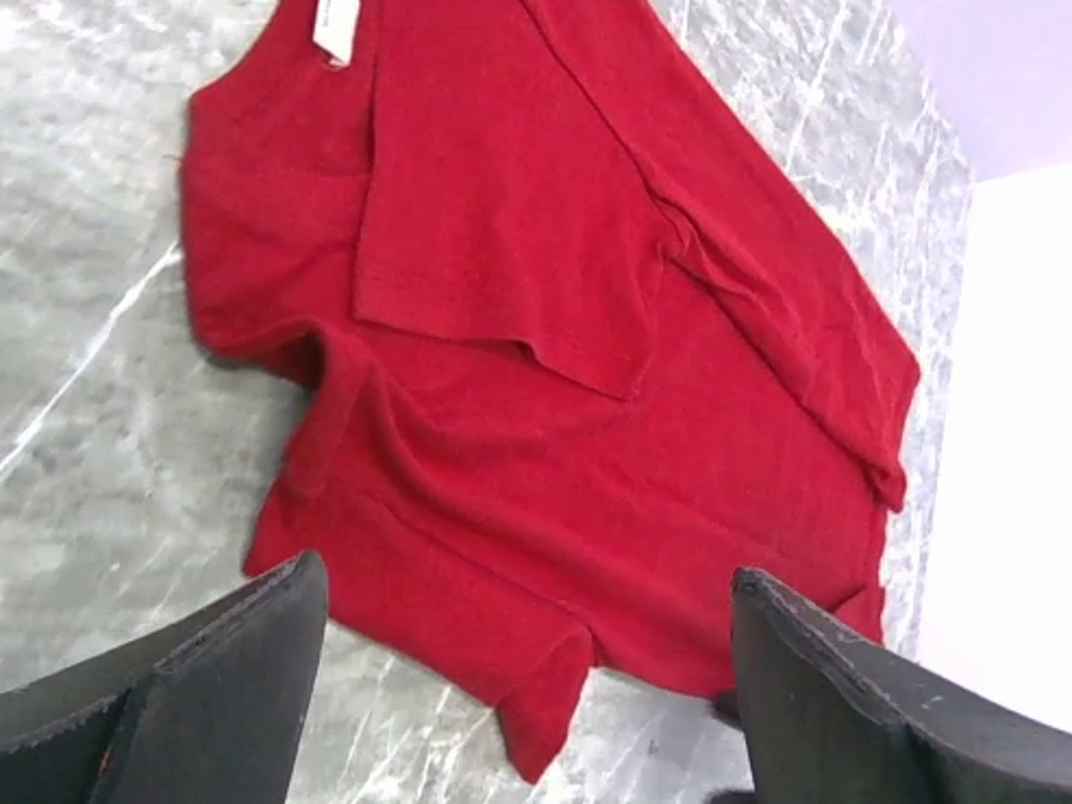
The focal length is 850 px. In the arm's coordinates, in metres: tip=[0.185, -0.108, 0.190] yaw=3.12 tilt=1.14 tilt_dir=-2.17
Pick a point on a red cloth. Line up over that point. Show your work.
Red cloth: pixel (614, 379)
Going straight down, the gripper lands at: (102, 527)
Gap right in the picture ~ 0.246 m
Gap up in the picture ~ 0.067 m
Picture right, in the arm's axes = (cos(yaw), sin(yaw)) = (cos(3.12), sin(3.12)) = (-1.000, 0.022)
Picture up, in the arm's axes = (-sin(yaw), cos(yaw)) = (-0.022, -1.000)
Move = gap right * picture right + gap up * picture up = 0.246 * (-1.000, 0.022) + 0.067 * (-0.022, -1.000) = (-0.247, -0.062) m
New position = tip + move = (0.185, -0.108) + (-0.247, -0.062) = (-0.062, -0.170) m
Distance to move = sqrt((-0.247)**2 + (-0.062)**2) = 0.255 m
Lined up already (within 0.02 m)? 0.255 >= 0.02, so no
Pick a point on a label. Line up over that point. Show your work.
Label: pixel (338, 3)
Going straight down, the gripper lands at: (102, 527)
Gap right in the picture ~ 0.076 m
Gap up in the picture ~ 0.193 m
Picture right, in the arm's axes = (cos(yaw), sin(yaw)) = (cos(3.12), sin(3.12)) = (-1.000, 0.022)
Picture up, in the arm's axes = (-sin(yaw), cos(yaw)) = (-0.022, -1.000)
Move = gap right * picture right + gap up * picture up = 0.076 * (-1.000, 0.022) + 0.193 * (-0.022, -1.000) = (-0.080, -0.191) m
New position = tip + move = (0.185, -0.108) + (-0.080, -0.191) = (0.105, -0.299) m
Distance to move = sqrt((-0.080)**2 + (-0.191)**2) = 0.207 m
Lined up already (within 0.02 m)? 0.207 >= 0.02, so no
